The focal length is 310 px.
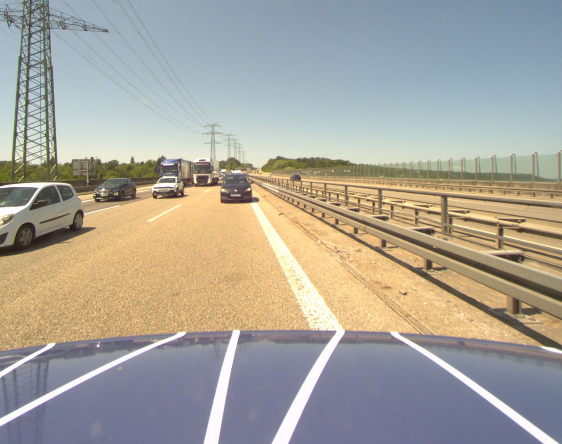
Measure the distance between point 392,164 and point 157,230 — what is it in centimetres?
4805

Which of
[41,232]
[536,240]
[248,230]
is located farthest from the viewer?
[248,230]

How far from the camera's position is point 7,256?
242 inches

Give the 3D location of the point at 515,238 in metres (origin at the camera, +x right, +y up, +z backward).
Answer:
(4.17, -0.24, -6.40)

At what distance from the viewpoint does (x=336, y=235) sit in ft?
26.1

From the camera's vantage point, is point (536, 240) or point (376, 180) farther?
point (376, 180)

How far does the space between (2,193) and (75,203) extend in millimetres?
1854

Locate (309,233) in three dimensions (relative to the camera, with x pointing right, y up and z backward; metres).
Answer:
(0.64, -0.27, -8.30)

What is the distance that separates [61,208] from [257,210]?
7890 mm

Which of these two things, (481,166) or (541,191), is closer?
(541,191)

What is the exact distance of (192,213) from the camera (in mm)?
13015

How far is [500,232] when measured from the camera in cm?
627

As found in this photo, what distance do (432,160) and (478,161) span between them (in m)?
8.02

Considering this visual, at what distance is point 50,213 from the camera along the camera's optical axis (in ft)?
23.1

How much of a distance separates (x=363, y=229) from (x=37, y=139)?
68.9 metres

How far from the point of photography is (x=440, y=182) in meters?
39.6

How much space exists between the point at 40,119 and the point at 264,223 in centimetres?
7060

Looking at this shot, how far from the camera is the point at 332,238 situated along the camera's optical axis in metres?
7.68

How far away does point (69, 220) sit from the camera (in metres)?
7.96

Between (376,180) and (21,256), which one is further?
(376,180)

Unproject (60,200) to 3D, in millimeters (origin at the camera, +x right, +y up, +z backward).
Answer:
(-5986, 529, -7543)

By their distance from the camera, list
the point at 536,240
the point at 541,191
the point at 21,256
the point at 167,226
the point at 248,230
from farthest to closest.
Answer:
the point at 541,191
the point at 167,226
the point at 248,230
the point at 21,256
the point at 536,240

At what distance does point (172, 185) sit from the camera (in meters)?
20.9
